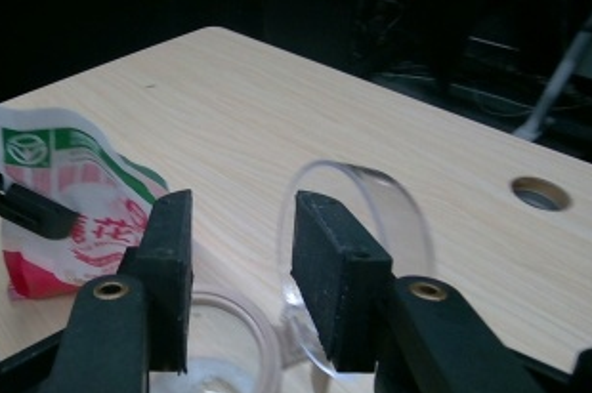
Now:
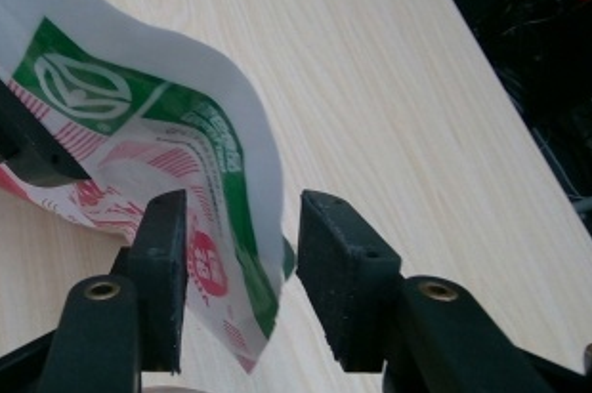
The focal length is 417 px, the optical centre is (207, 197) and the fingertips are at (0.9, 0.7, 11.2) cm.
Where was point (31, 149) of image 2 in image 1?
[46, 213]
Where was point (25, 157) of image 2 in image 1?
[45, 222]
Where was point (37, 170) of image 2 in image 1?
[53, 225]
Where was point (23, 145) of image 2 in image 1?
[42, 213]
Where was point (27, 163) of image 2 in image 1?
[47, 224]
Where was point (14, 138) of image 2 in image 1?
[35, 211]
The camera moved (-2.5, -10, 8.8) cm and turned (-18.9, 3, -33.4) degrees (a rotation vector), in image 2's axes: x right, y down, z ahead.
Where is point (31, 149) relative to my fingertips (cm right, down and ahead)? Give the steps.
Same point in image 1: (46, 213)
Lens distortion: small
With the camera's turn undone = (46, 213) rotated by (18.9, -3, 33.4) degrees = (69, -32)
Disparity in y = -32 - 149 = -181 px
Pixels from centre = -32 - 197 = -229 px
Depth = (focal length * move down - pixels from centre * move ahead) / disparity = (417 * (-10) - (-229) * 8.8) / (-181) = (-4170 - (-2015.2)) / (-181) = -2154.8 / (-181) = 11.9 cm
Right of the camera = (x - centre x) * depth / focal length = (31 - 207) * 11.9 / 417 = -5.0 cm
Down from the camera = (y - centre y) * depth / focal length = (149 - 197) * 11.9 / 417 = -1.4 cm
From the fingertips = (right, down, depth) - fingertips = (-5.0, -1.4, 11.9) - (0.9, 0.7, 11.2) = (-5.9, -2.1, 0.7) cm
Would closing now pinch that exact spot? no
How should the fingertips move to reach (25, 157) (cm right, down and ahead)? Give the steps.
Same point in image 1: (45, 222)
Lens distortion: small
With the camera's turn undone = (45, 222) rotated by (18.9, -3, 33.4) degrees = (63, -23)
Disparity in y = -23 - 157 = -180 px
Pixels from centre = -23 - 197 = -220 px
Depth = (focal length * move down - pixels from centre * move ahead) / disparity = (417 * (-10) - (-220) * 8.8) / (-180) = (-4170 - (-1936)) / (-180) = -2234 / (-180) = 12.4 cm
Right of the camera = (x - centre x) * depth / focal length = (25 - 207) * 12.4 / 417 = -5.4 cm
Down from the camera = (y - centre y) * depth / focal length = (157 - 197) * 12.4 / 417 = -1.2 cm
From the fingertips = (right, down, depth) - fingertips = (-5.4, -1.2, 12.4) - (0.9, 0.7, 11.2) = (-6.3, -1.9, 1.2) cm
Would closing now pinch that exact spot? no
